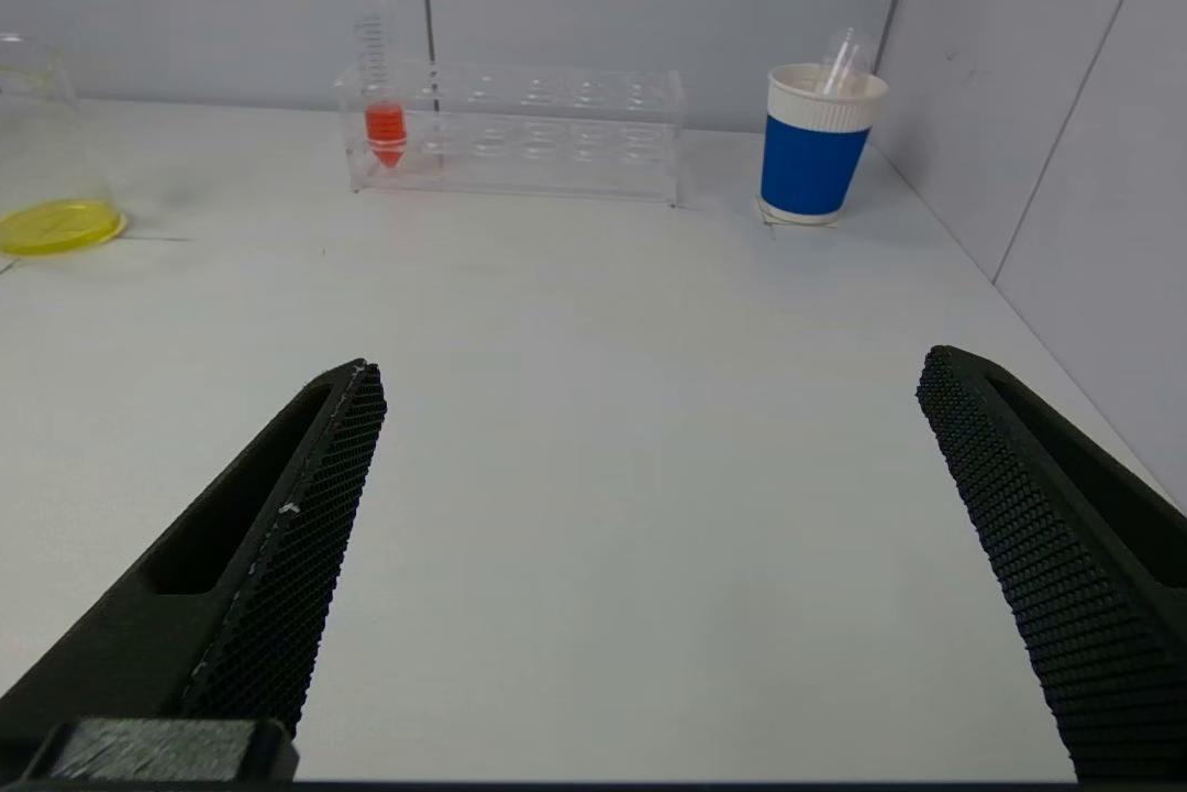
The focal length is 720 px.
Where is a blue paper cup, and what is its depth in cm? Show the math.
Location: (818, 124)
Edge pixels: (816, 224), (827, 96)
Span in pixels = √((827 − 816)² + (224 − 96)²) = 128 px
Actual span ≈ 8.7 cm
Depth = focal length × actual span / span in pixels = 720 × 8.7 / 128 = 48.9 cm
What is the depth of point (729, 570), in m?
0.266
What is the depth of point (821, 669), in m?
0.236
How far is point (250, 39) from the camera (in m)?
0.623
